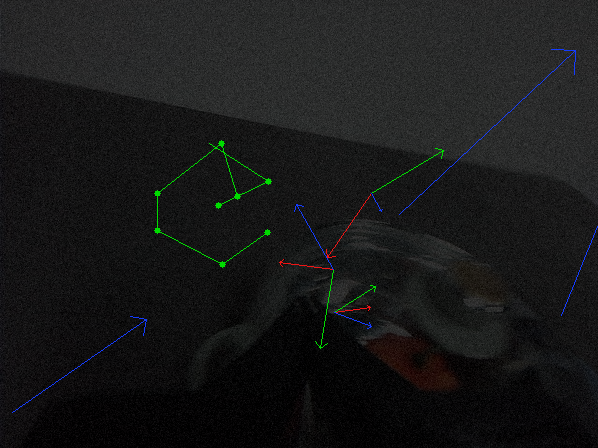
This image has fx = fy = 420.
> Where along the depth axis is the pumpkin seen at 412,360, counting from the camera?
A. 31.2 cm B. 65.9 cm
A. 31.2 cm
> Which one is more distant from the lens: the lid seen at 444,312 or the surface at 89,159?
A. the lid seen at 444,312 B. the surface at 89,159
B. the surface at 89,159
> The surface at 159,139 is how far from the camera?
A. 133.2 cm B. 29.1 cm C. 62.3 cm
C. 62.3 cm
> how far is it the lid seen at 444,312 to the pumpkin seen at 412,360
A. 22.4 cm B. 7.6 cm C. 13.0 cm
B. 7.6 cm
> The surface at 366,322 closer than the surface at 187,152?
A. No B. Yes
B. Yes
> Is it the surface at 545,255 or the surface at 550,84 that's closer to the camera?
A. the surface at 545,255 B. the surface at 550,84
A. the surface at 545,255
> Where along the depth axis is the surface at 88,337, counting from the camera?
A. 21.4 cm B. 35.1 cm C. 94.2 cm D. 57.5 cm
B. 35.1 cm
